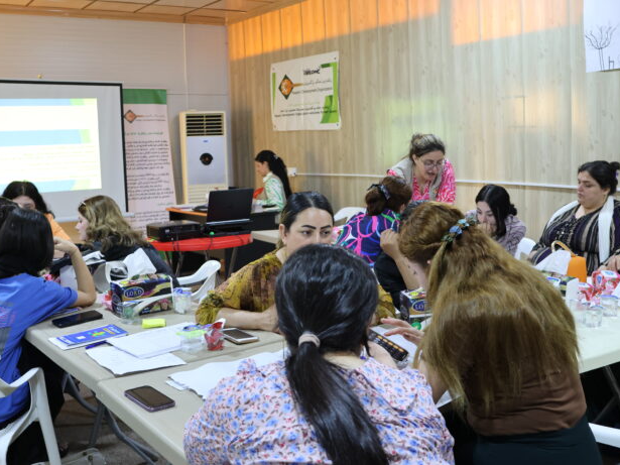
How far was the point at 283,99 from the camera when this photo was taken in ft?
28.1

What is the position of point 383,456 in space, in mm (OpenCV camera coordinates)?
(130, 396, 1232)

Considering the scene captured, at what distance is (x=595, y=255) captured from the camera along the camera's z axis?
160 inches

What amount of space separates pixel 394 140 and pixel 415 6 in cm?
129

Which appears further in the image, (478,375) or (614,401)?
(614,401)

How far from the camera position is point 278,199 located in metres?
7.56

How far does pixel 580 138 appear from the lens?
17.3 ft

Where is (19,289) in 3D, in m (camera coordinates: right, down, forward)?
(-1.15, 0.23, 2.72)

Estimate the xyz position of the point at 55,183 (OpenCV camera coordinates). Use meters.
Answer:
(-3.06, -0.59, 8.26)

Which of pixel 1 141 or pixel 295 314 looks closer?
pixel 295 314

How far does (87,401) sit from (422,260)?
2624 millimetres

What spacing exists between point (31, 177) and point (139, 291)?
18.9 feet

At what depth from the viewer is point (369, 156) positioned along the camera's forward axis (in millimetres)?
7372

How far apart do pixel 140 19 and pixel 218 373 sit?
7.68 m

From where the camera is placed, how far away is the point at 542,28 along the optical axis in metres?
5.44

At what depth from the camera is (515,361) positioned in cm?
169

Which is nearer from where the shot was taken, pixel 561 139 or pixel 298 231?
pixel 298 231

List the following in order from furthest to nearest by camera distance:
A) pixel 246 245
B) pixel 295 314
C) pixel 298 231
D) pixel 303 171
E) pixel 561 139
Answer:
pixel 303 171, pixel 246 245, pixel 561 139, pixel 298 231, pixel 295 314

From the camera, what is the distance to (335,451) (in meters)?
1.20

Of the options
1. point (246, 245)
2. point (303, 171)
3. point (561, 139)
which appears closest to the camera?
point (561, 139)

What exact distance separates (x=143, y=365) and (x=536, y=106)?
4.27 meters

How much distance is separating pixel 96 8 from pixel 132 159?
6.19 feet

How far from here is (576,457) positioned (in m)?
1.76
